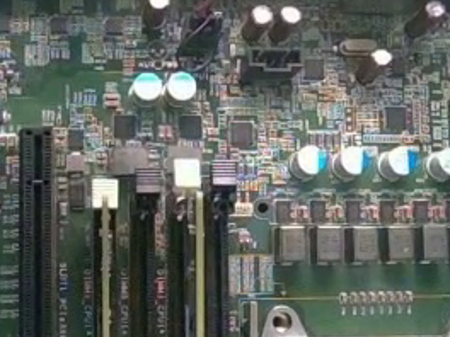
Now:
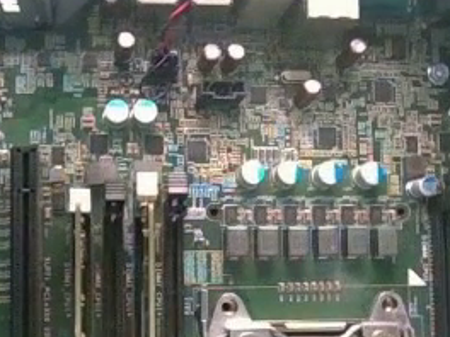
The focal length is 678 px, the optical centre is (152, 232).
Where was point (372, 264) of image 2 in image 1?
[449, 270]
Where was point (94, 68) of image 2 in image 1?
[119, 36]
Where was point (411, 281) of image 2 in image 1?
out of view
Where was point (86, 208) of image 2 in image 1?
[113, 203]
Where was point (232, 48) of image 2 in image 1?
[286, 11]
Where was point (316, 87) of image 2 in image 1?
[385, 58]
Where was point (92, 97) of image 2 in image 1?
[117, 71]
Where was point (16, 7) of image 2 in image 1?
out of view
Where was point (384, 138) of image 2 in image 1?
out of view
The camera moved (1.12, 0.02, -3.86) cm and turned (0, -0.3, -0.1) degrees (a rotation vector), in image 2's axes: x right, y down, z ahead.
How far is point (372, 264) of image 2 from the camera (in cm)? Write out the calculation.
Match in image 1: (449, 270)
Lens distortion: small
Corrected for the turn = (449, 270) rotated by (0, 0.3, 0.1) degrees = (453, 271)
Disparity in x = 453 − 372 = 81 px
Pixels from centre = 453 − 152 = 301 px
Depth = (focal length × move right − pixels from centre × move ahead) ÷ disparity = (678 × 1.12 − 301 × (-3.86)) ÷ 81 = (759.36 − (-1161.86)) ÷ 81 = 1921.22 ÷ 81 = 23.7 cm
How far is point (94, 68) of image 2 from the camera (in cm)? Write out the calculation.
Match in image 1: (119, 36)
Lens distortion: small
Corrected for the turn = (119, 36) rotated by (0, 0.3, 0.1) degrees = (123, 36)
Disparity in y = 36 − 68 = -32 px
Pixels from centre = 36 − 232 = -196 px
Depth = (focal length × move down − pixels from centre × move ahead) ÷ disparity = (678 × 0.02 − (-196) × (-3.86)) ÷ (-32) = (13.56 − 756.56) ÷ (-32) = -743 ÷ (-32) = 23.2 cm
